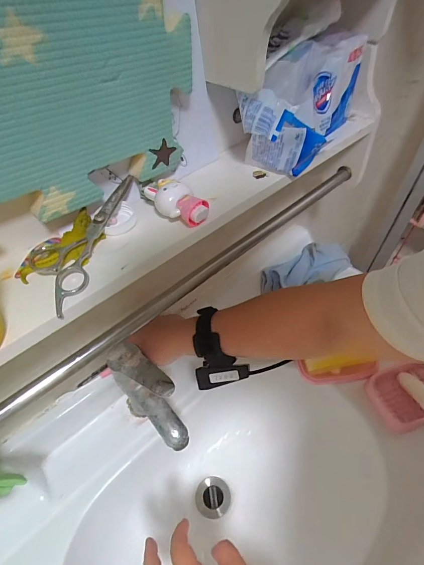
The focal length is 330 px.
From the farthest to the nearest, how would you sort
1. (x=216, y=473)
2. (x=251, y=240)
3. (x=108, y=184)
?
(x=216, y=473) → (x=251, y=240) → (x=108, y=184)

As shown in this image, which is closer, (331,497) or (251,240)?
(251,240)

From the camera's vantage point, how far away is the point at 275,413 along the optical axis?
583 millimetres

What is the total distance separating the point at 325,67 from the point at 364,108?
0.128 metres

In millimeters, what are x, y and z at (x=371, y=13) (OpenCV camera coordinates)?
(183, -309, 375)

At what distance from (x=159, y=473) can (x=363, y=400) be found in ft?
1.179

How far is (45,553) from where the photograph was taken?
0.411 m

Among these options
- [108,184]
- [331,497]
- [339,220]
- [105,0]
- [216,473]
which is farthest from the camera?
[339,220]

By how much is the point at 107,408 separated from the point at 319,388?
0.351 meters

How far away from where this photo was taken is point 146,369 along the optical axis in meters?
0.390

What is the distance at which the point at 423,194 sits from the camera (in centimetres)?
74.2

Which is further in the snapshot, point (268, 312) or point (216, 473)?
point (216, 473)

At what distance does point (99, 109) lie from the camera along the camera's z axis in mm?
263

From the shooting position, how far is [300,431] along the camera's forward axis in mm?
557

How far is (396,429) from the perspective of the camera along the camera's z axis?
1.552 ft

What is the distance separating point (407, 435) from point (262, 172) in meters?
0.415

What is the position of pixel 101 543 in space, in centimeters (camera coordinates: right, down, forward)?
(-15.7, 37.1, 46.5)

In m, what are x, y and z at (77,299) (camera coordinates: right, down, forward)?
(-0.108, 0.014, 0.262)

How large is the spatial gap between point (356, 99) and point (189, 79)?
0.258 metres

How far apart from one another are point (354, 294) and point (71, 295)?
0.270m

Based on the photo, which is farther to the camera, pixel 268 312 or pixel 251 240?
pixel 251 240

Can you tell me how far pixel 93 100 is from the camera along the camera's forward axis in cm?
25.6

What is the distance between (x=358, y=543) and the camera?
0.443 metres
